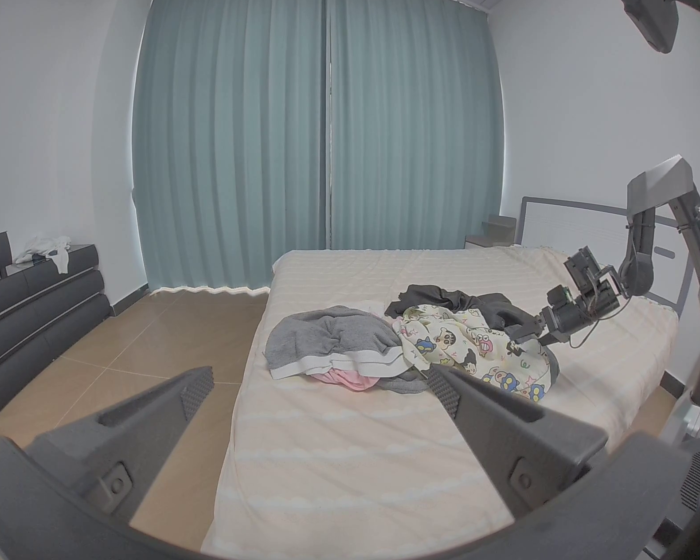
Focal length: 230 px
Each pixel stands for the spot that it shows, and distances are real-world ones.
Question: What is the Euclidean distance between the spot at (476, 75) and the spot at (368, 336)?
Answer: 2.55 metres.

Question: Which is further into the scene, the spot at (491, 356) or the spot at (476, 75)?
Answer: The spot at (476, 75).

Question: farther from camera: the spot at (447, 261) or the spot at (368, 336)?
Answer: The spot at (447, 261).

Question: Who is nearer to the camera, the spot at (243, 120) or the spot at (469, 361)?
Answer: The spot at (469, 361).

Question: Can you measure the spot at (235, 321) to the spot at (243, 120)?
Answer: 1.45 metres.

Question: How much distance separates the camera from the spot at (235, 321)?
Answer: 1.37 metres.

